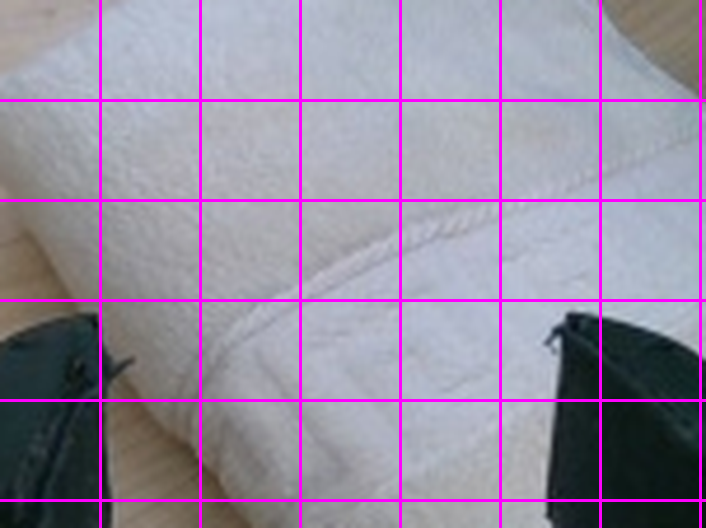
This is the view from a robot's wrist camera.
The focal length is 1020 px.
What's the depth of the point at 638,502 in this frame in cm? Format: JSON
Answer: {"result_cm": 8.6}
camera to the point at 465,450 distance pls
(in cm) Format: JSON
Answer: {"result_cm": 17.8}
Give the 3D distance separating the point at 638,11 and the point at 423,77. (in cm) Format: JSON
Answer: {"result_cm": 16.6}
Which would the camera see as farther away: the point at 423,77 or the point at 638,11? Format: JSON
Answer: {"result": "point at 638,11"}
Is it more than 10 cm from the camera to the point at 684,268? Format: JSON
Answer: {"result": true}
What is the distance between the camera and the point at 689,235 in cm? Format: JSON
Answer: {"result_cm": 23.0}
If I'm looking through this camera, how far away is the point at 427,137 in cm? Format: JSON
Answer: {"result_cm": 22.4}
